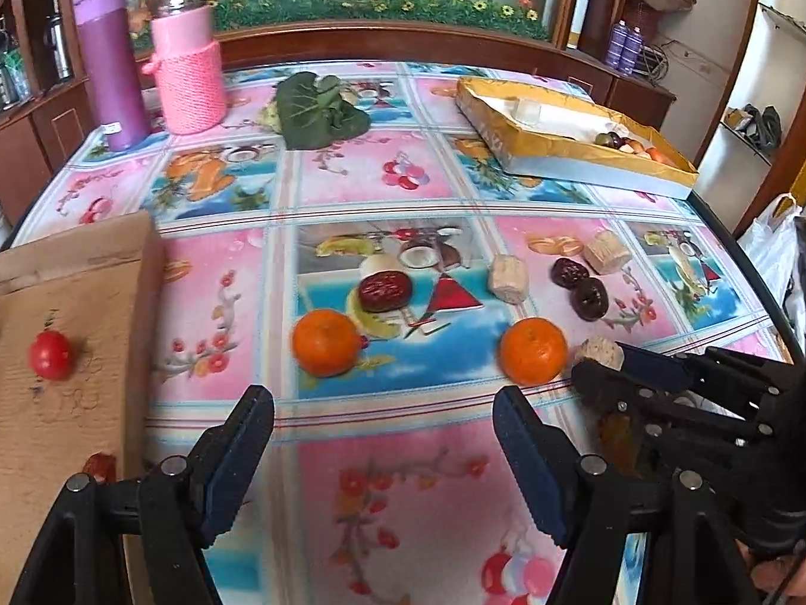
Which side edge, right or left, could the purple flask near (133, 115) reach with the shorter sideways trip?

left

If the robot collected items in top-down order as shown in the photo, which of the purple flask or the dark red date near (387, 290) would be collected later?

the dark red date

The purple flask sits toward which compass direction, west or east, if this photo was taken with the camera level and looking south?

east

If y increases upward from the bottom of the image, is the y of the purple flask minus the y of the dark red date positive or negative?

positive

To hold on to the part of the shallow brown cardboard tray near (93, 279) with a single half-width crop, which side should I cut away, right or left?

right

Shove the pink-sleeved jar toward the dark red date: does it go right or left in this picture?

right

